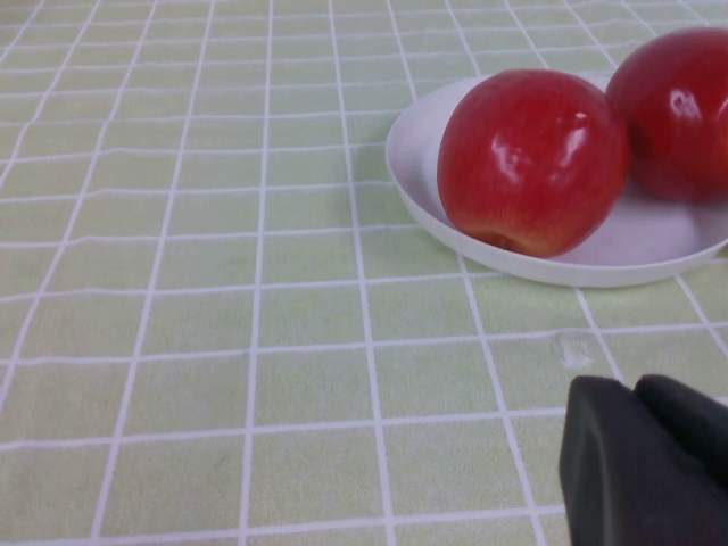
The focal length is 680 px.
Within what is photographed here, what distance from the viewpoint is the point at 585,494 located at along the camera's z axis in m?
0.083

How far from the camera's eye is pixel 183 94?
18.02 inches

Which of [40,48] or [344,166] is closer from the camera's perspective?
[344,166]

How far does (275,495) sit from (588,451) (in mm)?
166

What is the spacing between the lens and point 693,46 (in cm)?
31.4

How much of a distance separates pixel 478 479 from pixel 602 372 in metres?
0.073

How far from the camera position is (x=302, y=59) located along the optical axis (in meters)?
0.495

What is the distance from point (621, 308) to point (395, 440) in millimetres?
121

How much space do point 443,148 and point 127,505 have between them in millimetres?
192

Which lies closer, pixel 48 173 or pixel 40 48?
pixel 48 173

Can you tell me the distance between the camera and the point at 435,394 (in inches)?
10.57

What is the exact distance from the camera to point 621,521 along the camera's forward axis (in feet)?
0.238

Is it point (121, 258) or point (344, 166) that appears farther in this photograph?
point (344, 166)

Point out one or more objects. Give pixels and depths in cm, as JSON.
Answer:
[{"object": "white plate", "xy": [432, 209], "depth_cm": 35.2}]

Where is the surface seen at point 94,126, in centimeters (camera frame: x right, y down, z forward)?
(-16.3, -9.6, 42.7)

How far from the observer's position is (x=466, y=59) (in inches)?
19.30

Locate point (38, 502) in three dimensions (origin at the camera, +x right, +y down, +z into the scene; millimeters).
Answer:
(-110, 76, 238)

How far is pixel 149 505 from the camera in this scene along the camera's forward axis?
0.774 feet
